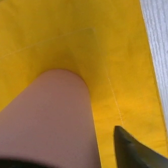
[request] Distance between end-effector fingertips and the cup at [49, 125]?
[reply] 5.2 cm
